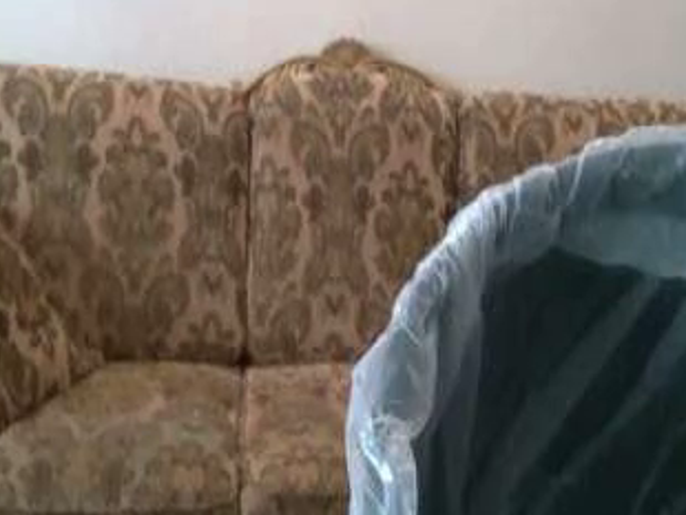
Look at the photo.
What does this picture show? A dark bin lined with a clear plastic bag stands in front of a patterned brown and beige sofa against a pale wall.
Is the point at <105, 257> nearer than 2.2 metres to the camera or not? Yep
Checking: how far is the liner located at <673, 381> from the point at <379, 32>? Around 1.89 metres
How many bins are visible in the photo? One bin
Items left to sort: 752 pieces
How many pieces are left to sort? 752 pieces
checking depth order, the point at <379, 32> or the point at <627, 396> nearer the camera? The point at <627, 396>
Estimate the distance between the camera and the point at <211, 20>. Around 2.04 metres
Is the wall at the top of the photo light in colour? Yes, the wall is a pale, off-white colour.
